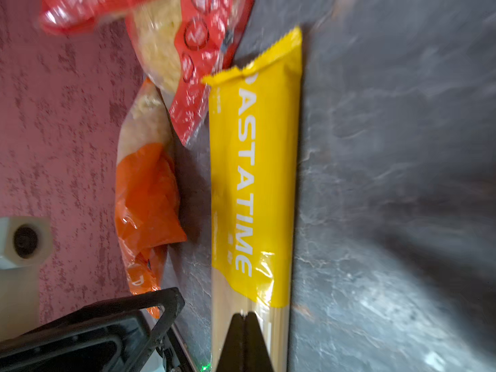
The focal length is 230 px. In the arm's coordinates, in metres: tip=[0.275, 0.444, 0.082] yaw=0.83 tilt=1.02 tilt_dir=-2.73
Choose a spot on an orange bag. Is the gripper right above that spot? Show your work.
Orange bag: pixel (146, 207)
Spot straight below the gripper: (330, 284)
Gap right in the picture ≈ -0.178 m
Gap up in the picture ≈ 0.023 m
Picture right, in the arm's axes = (cos(yaw), sin(yaw)) = (cos(0.83), sin(0.83)) = (0.675, 0.738)
Picture up, in the arm's axes = (-sin(yaw), cos(yaw)) = (-0.738, 0.675)
Move = gap right · picture right + gap up · picture up = -0.178 · (0.675, 0.738) + 0.023 · (-0.738, 0.675) = (-0.137, -0.116) m
New position = tip + move = (0.275, 0.444) + (-0.137, -0.116) = (0.138, 0.328) m
Length of the move = √((-0.137)² + (-0.116)²) = 0.180 m
Lined up (within 0.02 m)? 0.180 ≥ 0.02, so no
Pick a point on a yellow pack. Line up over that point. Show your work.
Yellow pack: pixel (254, 97)
Spot straight below the gripper: (330, 284)
Gap right in the picture ≈ -0.038 m
Gap up in the picture ≈ 0.099 m
Picture right, in the arm's axes = (cos(yaw), sin(yaw)) = (cos(0.83), sin(0.83)) = (0.675, 0.738)
Picture up, in the arm's axes = (-sin(yaw), cos(yaw)) = (-0.738, 0.675)
Move = gap right · picture right + gap up · picture up = -0.038 · (0.675, 0.738) + 0.099 · (-0.738, 0.675) = (-0.099, 0.039) m
New position = tip + move = (0.275, 0.444) + (-0.099, 0.039) = (0.176, 0.483) m
Length of the move = √((-0.099)² + 0.039²) = 0.106 m
Already lined up (within 0.02 m)? 0.106 ≥ 0.02, so no
